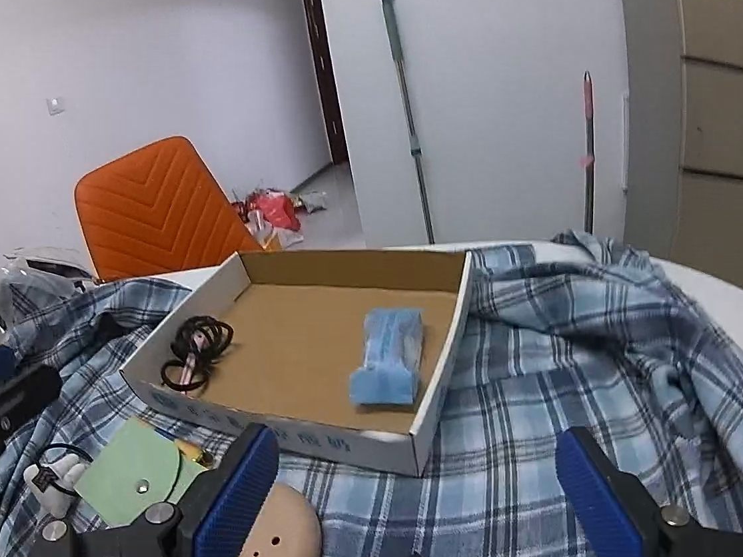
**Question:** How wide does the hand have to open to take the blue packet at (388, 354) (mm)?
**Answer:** 38 mm or so.

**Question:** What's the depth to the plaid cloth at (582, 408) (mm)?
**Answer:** The camera is 237 mm from the plaid cloth at (582, 408).

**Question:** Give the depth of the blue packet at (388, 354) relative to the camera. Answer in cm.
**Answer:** The camera is 25.5 cm from the blue packet at (388, 354).

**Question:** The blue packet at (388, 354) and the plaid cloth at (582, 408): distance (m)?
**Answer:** Around 0.127 m, point to point.

